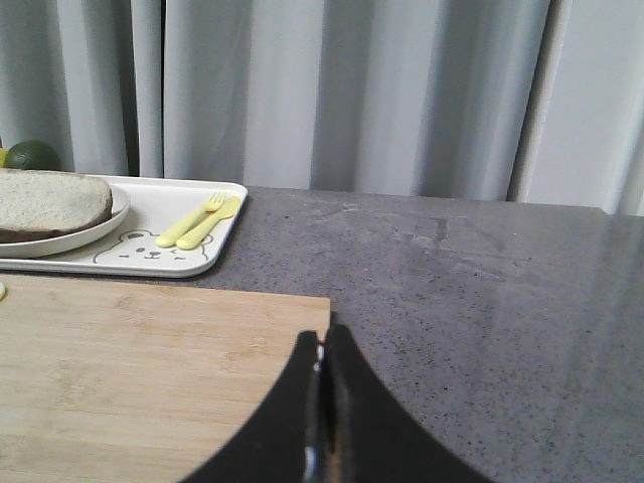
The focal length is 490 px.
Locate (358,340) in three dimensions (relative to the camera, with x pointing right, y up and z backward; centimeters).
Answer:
(3.3, -9.1, -40.7)

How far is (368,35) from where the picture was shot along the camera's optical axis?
0.685 meters

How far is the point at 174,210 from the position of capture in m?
0.636

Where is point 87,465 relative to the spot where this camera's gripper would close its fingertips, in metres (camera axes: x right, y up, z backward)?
(-0.128, -0.095, -0.154)

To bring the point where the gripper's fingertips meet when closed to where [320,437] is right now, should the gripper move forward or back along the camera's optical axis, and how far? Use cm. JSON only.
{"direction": "back", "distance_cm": 3.9}

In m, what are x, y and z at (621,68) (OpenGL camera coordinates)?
(0.396, 0.211, -0.654)

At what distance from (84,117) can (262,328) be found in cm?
52.5

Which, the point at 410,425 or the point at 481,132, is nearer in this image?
the point at 410,425

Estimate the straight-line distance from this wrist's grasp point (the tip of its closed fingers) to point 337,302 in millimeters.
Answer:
346

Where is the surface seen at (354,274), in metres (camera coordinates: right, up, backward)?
(0.037, -0.046, -0.514)

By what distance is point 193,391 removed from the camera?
0.321 m

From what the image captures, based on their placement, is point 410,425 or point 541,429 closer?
point 410,425

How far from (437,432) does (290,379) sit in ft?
0.887

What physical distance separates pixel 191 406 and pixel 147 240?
0.936 ft

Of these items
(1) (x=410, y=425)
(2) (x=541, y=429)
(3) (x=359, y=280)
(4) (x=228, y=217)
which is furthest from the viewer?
(4) (x=228, y=217)

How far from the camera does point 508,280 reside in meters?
0.518

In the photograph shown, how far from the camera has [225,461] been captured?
66 mm

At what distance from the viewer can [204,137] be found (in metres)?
0.756

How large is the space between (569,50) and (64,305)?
2.144 ft

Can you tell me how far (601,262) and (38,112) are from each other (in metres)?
0.800

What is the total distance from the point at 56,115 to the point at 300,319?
59.8cm

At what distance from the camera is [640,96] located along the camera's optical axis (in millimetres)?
659

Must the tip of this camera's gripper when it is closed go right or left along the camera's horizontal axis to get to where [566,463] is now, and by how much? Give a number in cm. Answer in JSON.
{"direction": "right", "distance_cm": 14.8}

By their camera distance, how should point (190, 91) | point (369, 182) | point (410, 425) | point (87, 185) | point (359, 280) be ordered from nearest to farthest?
point (410, 425) < point (359, 280) < point (87, 185) < point (190, 91) < point (369, 182)

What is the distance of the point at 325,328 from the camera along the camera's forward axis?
1.293 feet

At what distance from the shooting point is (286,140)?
2.459ft

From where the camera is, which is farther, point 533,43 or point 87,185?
point 533,43
